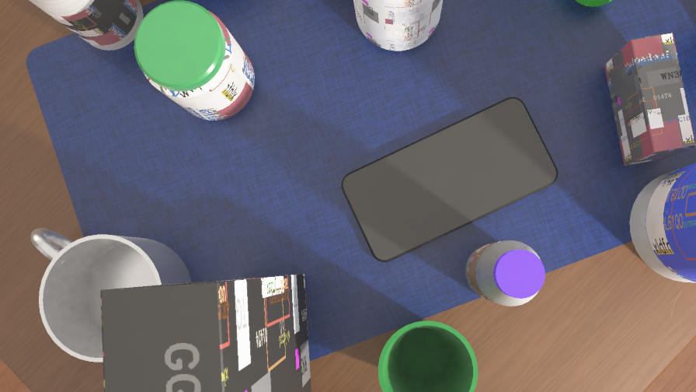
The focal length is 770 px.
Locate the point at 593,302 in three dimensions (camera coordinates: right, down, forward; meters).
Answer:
(0.192, 0.083, 0.608)

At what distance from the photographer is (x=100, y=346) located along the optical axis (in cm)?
59.4

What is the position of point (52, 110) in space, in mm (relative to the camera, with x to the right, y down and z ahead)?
(-248, -71, 651)

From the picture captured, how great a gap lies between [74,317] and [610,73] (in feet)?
1.509

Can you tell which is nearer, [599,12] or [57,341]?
[57,341]

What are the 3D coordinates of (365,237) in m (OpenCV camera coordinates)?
(0.014, 0.033, 0.616)

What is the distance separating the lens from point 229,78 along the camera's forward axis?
0.562m

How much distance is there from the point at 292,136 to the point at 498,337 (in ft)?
0.756

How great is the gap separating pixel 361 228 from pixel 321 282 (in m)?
0.055

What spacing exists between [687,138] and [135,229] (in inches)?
16.87

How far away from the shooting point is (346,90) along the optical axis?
63.5cm

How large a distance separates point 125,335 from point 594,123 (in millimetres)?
428

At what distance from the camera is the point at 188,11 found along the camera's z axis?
0.531 metres

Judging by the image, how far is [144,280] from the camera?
0.629 metres

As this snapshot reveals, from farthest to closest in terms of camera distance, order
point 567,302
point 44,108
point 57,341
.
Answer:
point 44,108 → point 567,302 → point 57,341

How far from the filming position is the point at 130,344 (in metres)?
0.329

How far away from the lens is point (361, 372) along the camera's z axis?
24.21 inches

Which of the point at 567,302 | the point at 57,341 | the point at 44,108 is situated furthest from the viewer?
the point at 44,108

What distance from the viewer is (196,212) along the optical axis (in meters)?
0.635

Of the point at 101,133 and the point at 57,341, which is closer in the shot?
the point at 57,341

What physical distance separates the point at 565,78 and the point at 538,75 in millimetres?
21

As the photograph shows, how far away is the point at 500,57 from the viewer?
2.065 feet
